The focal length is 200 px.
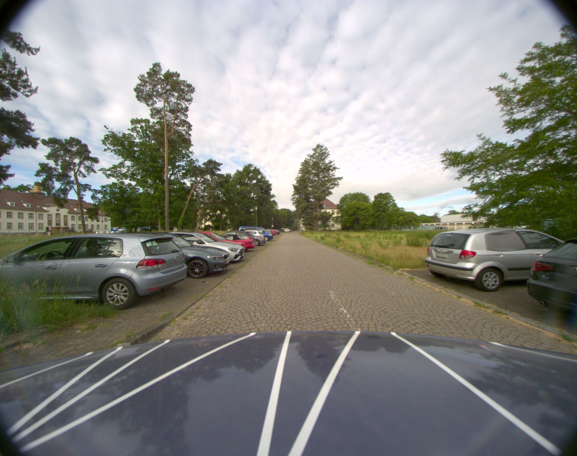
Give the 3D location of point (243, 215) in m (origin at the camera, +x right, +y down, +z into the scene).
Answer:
(-17.14, -5.40, 75.97)

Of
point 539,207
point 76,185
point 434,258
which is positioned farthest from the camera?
point 76,185

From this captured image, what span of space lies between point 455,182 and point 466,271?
17.5 ft

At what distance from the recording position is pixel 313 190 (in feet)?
210

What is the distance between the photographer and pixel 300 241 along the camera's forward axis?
25.5 m

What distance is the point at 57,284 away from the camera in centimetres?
324

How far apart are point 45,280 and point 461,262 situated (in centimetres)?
866

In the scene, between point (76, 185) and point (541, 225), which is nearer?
point (541, 225)

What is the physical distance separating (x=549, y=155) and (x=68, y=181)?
6857cm

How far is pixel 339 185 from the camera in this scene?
67981mm

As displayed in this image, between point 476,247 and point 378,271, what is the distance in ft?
11.8

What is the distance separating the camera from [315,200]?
6630 cm

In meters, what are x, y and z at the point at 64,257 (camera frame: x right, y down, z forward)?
(-4.39, 0.54, 3.95)

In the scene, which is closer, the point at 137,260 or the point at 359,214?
the point at 137,260

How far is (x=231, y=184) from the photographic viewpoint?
64043mm

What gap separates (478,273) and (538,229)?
4.39m

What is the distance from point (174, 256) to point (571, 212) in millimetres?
11076

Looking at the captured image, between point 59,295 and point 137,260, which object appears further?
point 137,260

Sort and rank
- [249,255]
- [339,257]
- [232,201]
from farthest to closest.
[232,201] > [249,255] > [339,257]

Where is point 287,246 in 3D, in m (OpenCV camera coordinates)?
(-0.17, 1.50, 18.74)

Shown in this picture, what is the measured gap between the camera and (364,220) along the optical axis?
6604cm

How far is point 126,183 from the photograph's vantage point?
6464 cm

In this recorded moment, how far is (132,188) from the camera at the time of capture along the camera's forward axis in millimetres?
67372
